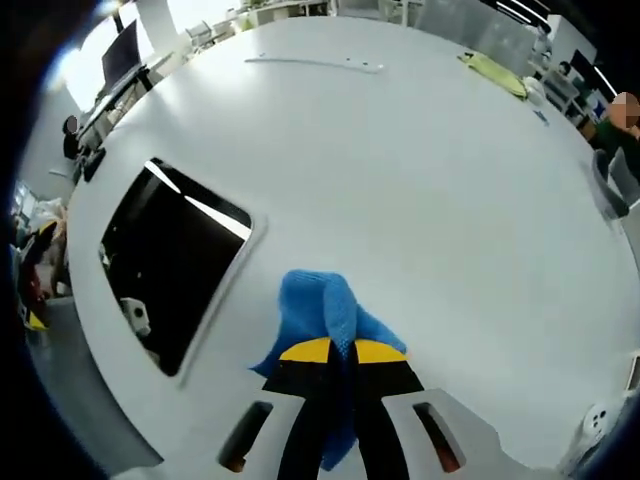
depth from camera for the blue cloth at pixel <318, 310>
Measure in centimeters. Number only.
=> 11.7
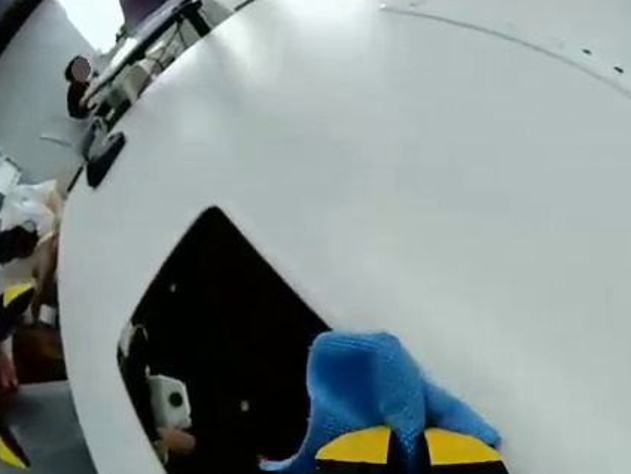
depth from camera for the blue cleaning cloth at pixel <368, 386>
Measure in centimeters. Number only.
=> 10.9
